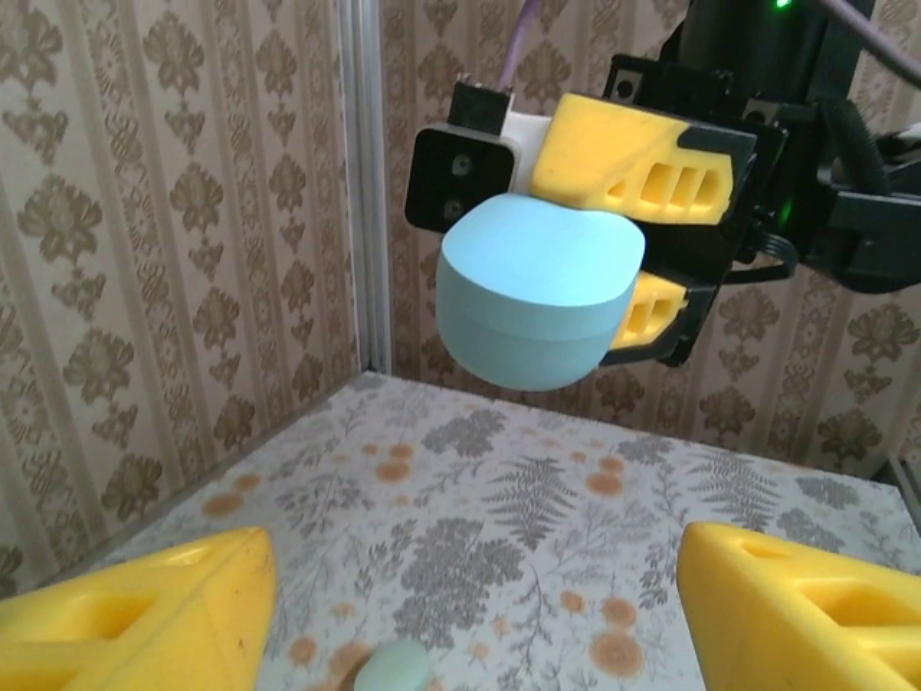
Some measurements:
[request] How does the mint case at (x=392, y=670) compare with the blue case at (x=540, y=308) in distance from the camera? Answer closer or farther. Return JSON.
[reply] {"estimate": "farther"}
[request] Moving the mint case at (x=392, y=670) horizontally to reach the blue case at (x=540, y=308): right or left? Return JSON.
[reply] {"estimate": "right"}
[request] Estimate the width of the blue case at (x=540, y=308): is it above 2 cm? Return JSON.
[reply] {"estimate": true}
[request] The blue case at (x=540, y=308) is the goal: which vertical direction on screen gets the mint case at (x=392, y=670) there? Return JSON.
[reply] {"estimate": "up"}
